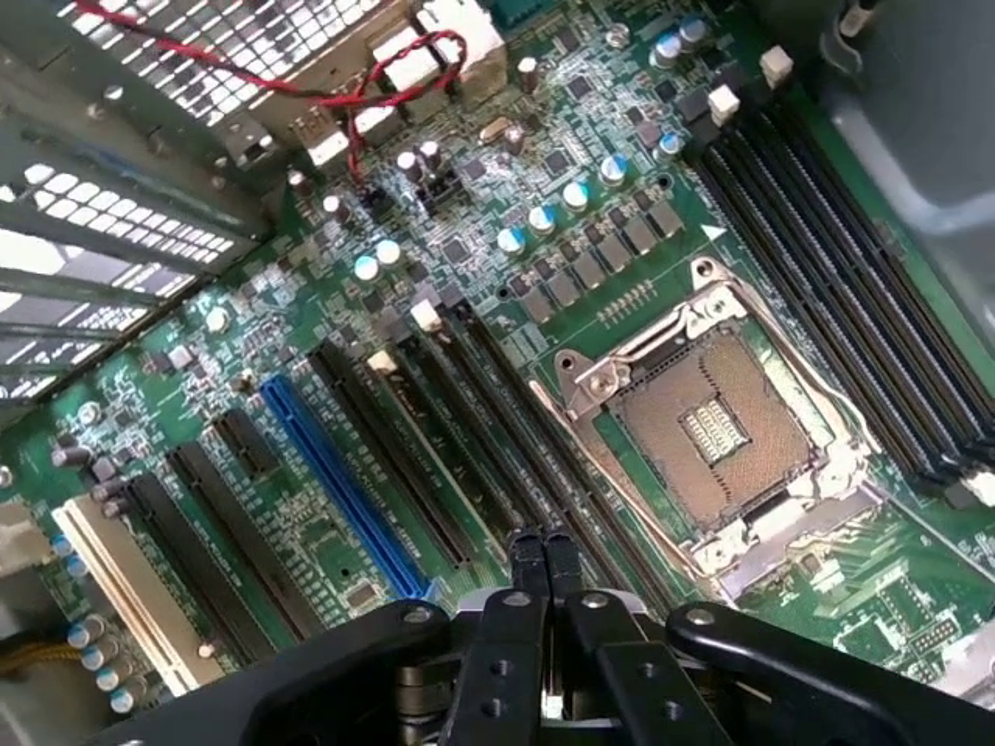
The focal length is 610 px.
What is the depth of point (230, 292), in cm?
21.5
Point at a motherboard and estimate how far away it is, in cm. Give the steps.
Position in the image: (616, 306)
Opposite edges: (99, 364), (972, 332)
Size in pixels = sqrt((972 - 99)^2 + (364 - 332)^2) = 874 px
Real size ≈ 30.2 cm
Distance = focal length * real size / size in pixels = 610 * 30.2 / 874 = 21.1 cm
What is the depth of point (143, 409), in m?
0.218
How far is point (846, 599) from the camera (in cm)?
20.6
